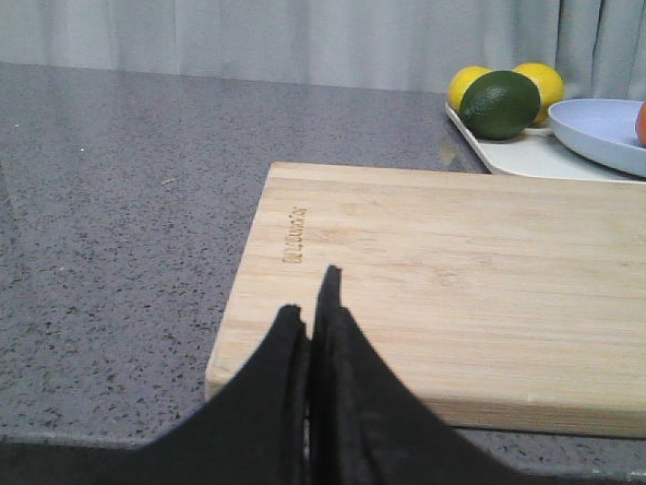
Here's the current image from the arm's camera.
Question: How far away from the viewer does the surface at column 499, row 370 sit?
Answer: 21.2cm

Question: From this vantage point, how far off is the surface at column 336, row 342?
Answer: 10.1cm

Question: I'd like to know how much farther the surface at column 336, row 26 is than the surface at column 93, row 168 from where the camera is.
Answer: 30.1cm

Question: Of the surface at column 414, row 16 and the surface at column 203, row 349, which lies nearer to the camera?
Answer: the surface at column 203, row 349

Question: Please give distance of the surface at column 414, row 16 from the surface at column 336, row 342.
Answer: 70.3cm

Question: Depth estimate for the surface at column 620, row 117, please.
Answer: 59.9cm

